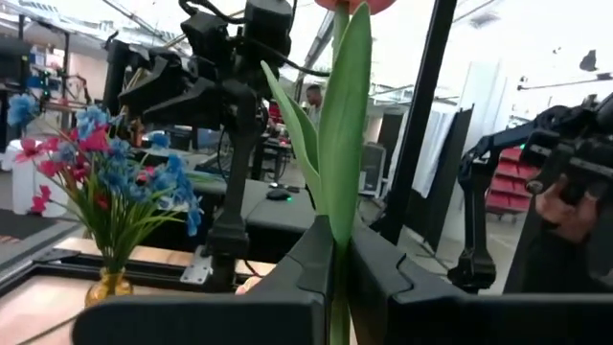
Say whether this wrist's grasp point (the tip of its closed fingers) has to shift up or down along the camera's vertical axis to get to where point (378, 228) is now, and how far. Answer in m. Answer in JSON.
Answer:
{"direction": "down", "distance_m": 0.099}

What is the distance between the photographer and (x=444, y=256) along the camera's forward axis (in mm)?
3696

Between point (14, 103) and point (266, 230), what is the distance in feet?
2.426

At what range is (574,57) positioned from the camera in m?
3.722

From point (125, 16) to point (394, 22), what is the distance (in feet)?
12.116

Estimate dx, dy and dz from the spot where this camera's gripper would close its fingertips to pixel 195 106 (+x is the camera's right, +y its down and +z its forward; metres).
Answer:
(-0.137, -0.096, 0.236)

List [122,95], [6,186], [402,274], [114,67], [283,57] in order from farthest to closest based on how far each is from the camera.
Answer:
[6,186]
[114,67]
[283,57]
[122,95]
[402,274]

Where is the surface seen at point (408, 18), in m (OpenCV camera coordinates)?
(1.370, -2.165, 4.255)

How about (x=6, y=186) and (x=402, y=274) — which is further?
(x=6, y=186)

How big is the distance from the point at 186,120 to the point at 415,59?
15.153 feet

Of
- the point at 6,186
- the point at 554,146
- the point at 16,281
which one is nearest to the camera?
the point at 554,146

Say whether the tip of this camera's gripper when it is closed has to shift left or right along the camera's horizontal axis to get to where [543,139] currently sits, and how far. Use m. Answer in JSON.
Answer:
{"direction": "right", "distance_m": 0.384}

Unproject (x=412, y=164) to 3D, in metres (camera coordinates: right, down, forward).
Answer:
(0.224, -0.024, 0.673)

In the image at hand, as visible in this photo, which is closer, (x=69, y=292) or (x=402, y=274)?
(x=402, y=274)

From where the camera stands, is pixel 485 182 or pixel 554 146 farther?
pixel 485 182

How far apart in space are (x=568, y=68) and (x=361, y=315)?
508.4 centimetres

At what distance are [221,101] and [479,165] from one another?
26.67 inches

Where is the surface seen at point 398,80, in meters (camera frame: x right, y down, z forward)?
(1.286, -1.356, 4.442)

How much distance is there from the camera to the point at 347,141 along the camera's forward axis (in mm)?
96

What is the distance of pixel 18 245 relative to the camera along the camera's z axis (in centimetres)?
221.3

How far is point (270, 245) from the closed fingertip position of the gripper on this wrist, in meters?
0.939

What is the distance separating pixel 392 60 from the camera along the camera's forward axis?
4380 mm

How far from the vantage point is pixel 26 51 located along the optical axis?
11.069 feet

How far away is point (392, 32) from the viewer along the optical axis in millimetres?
4294

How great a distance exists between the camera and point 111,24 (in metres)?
4.206

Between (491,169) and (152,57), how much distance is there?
2.540 ft

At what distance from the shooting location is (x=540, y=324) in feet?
0.116
